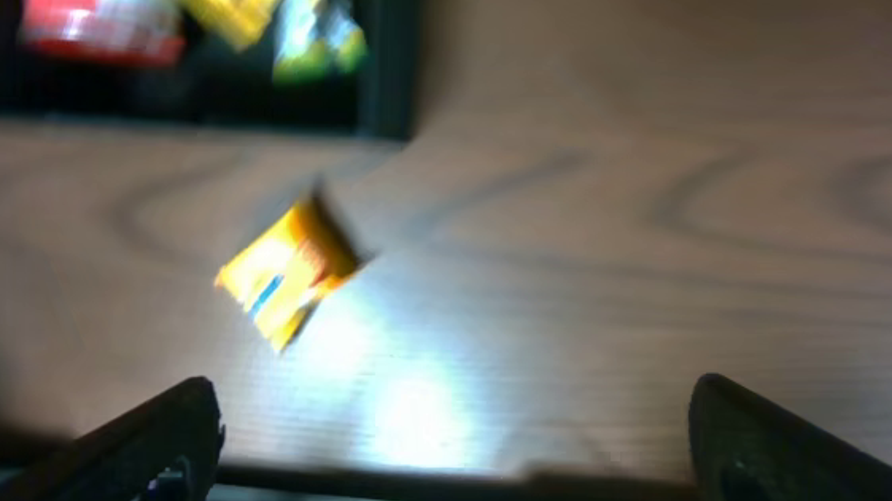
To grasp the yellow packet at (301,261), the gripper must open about 0.05 m.
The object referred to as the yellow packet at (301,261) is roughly 0.07 m long.
